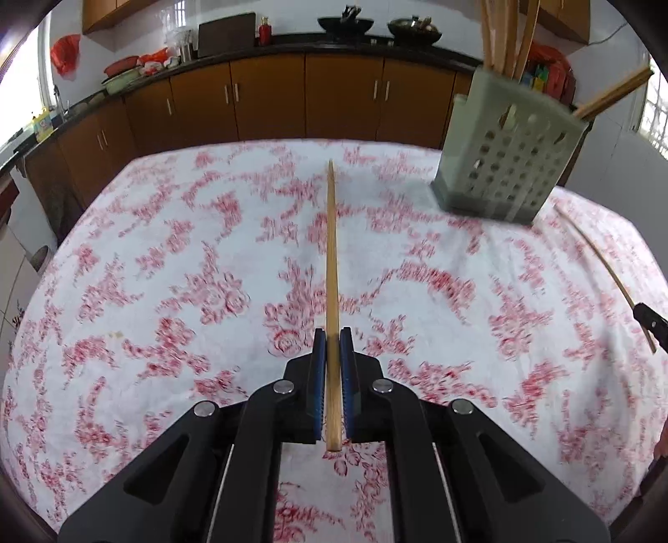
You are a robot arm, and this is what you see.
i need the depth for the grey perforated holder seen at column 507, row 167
~0.179 metres
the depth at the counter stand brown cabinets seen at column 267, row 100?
~1.061 metres
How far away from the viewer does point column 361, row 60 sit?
~0.904 metres
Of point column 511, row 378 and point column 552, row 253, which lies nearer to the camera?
Point column 511, row 378
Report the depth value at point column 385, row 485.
~0.091 metres
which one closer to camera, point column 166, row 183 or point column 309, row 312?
Point column 309, row 312
